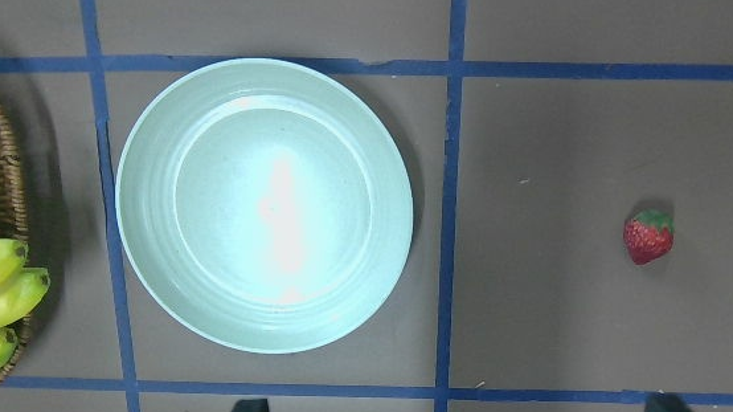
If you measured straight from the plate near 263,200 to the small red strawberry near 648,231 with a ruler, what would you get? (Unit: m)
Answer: 0.261 m.
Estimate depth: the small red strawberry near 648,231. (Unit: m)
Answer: 0.412 m.
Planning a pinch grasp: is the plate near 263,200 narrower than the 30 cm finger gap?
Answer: Yes.
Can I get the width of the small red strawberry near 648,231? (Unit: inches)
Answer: 1.2 in.
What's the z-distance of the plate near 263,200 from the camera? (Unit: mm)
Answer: 427 mm.
